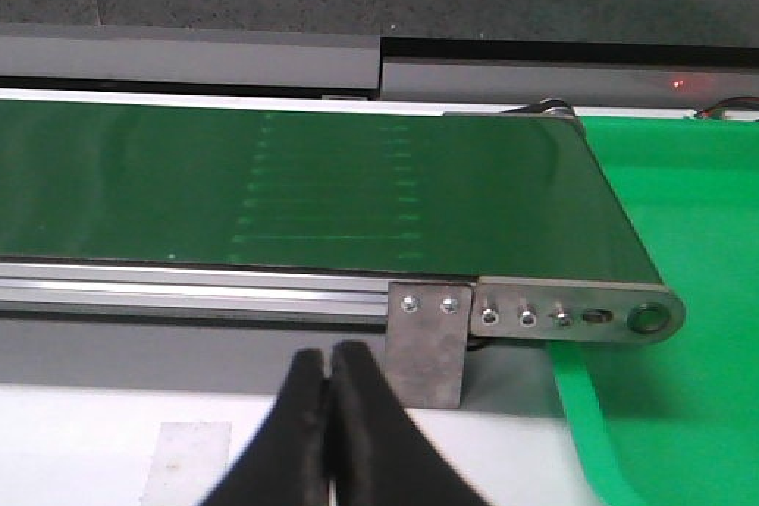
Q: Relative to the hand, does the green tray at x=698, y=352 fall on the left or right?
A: right
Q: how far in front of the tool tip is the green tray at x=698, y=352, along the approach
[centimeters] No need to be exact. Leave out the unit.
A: 21
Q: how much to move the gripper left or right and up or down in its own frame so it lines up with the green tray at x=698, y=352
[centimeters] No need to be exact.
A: 18 to the right, then 12 down
